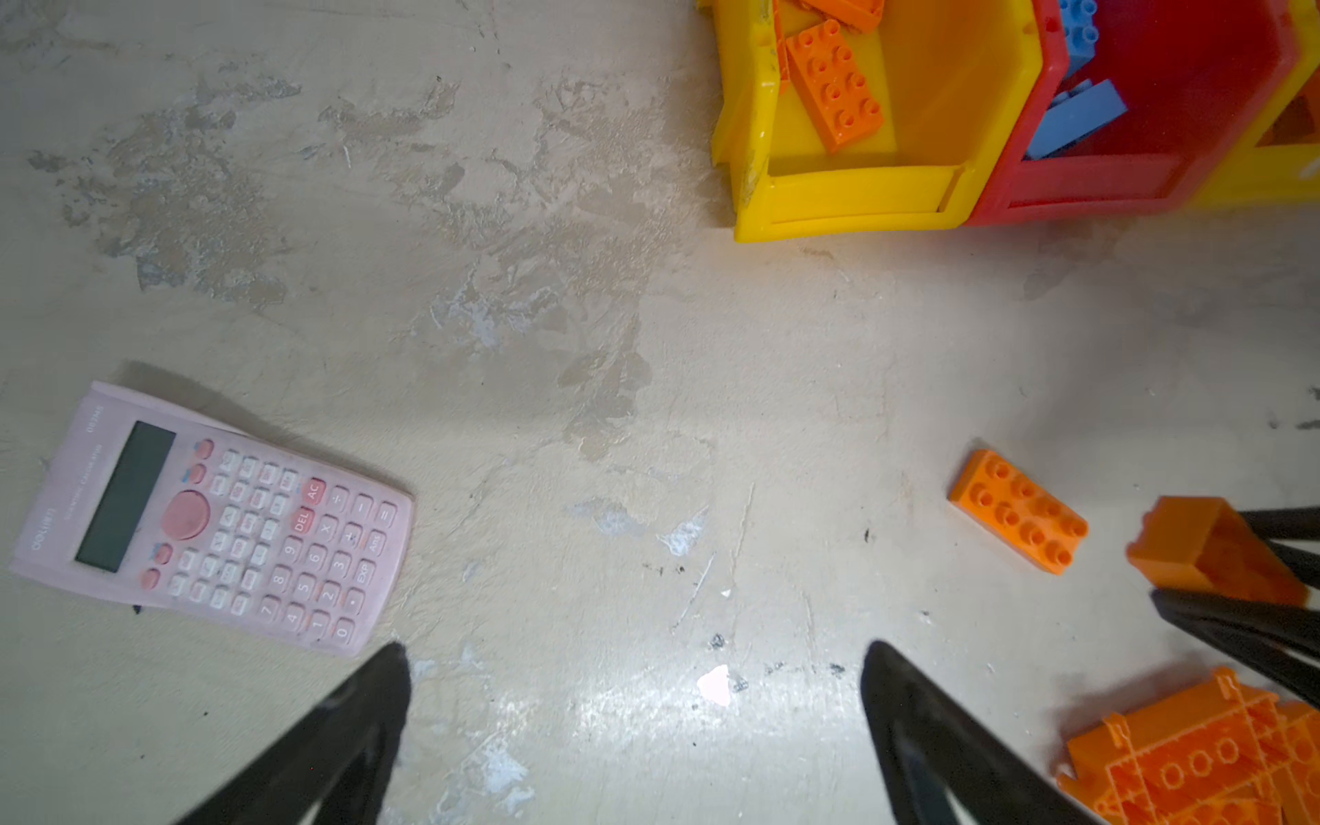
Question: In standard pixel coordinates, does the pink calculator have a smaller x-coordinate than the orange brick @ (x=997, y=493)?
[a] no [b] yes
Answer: b

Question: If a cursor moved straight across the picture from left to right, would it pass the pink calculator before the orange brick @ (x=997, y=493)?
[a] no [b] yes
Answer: b

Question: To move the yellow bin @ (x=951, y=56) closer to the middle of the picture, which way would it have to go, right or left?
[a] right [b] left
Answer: b

